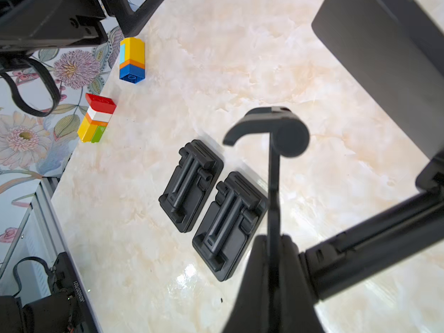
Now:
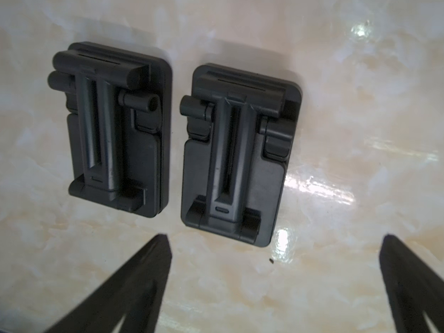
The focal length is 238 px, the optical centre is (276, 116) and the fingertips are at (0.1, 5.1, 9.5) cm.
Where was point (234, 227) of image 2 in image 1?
[211, 255]
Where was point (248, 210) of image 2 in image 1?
[221, 253]
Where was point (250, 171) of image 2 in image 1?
[231, 231]
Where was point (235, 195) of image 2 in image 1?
[218, 238]
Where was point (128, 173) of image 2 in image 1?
[184, 203]
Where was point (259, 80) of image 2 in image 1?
[251, 189]
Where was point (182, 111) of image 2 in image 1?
[216, 187]
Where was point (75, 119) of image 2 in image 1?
[179, 168]
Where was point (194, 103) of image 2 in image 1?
[222, 186]
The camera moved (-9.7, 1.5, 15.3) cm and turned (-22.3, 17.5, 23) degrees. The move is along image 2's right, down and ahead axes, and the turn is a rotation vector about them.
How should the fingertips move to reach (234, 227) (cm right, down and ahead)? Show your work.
Match in image 1: (211, 255)
Lens distortion: small, but non-square pixels can throw off triangulation
Depth: about 15.4 cm
Right of the camera: about -2.7 cm
Down from the camera: about 6.7 cm
From the fingertips = (right, down, depth) - fingertips = (-2.7, 6.7, 15.4) - (0.1, 5.1, 9.5) = (-2.8, 1.6, 5.9) cm
Between the fingers? no
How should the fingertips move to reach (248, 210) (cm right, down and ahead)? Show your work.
Match in image 1: (221, 253)
Lens distortion: small, but non-square pixels can throw off triangulation
Depth: about 16.2 cm
Right of the camera: about -1.9 cm
Down from the camera: about 6.0 cm
From the fingertips = (right, down, depth) - fingertips = (-1.9, 6.0, 16.2) - (0.1, 5.1, 9.5) = (-2.0, 0.9, 6.7) cm
Between the fingers? no
